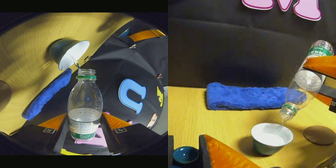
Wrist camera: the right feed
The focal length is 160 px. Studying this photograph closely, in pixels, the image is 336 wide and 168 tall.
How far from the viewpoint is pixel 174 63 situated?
474 millimetres

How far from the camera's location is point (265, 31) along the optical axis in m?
0.501

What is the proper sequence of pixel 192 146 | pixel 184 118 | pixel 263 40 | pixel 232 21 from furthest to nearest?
pixel 263 40 > pixel 232 21 > pixel 184 118 > pixel 192 146

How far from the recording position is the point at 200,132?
31.4 cm

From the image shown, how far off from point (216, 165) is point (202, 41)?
0.440m

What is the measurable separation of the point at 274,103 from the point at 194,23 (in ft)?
1.245

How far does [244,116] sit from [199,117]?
125mm

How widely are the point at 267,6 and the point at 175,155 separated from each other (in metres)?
0.511

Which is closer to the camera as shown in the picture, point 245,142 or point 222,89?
point 245,142

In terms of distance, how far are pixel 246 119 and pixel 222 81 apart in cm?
21.1

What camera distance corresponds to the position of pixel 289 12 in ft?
1.632

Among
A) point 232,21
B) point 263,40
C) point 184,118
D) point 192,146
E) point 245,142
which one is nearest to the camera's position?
point 192,146

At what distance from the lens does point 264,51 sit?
1.770 ft

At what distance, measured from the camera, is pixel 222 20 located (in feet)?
1.436

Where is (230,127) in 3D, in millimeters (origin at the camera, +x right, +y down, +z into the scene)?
(-43, 117, 356)

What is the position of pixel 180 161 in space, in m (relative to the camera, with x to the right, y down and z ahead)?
(-0.050, 0.076, 0.106)

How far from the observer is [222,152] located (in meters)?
0.117

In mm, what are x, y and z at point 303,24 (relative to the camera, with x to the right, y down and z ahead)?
(216, -230, 537)

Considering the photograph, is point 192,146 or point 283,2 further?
point 283,2

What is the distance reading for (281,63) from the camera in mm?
588

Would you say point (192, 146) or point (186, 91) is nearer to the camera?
point (192, 146)

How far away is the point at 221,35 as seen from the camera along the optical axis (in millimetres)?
462

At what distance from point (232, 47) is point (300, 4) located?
319 mm
